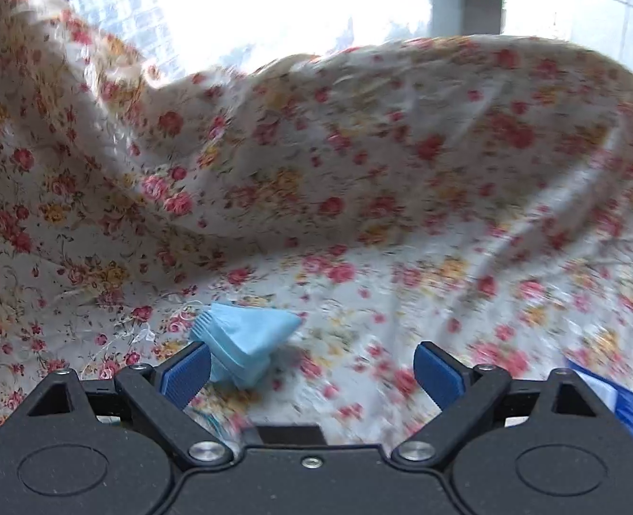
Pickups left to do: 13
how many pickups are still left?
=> 13 pickups
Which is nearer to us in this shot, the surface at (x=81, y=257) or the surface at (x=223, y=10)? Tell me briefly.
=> Pretty sure it's the surface at (x=81, y=257).
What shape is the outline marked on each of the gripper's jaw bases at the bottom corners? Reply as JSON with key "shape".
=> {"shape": "oval"}
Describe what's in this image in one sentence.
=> A black gripper with blue pads on its jaws is open in front of a wrinkled floral cloth, with a folded light-blue item lying on the cloth near the left jaw.
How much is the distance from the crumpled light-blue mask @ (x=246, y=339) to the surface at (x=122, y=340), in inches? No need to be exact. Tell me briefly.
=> roughly 6in
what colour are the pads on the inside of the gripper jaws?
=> Blue
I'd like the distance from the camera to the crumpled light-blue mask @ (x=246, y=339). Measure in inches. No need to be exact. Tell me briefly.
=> Somewhere near 10in.
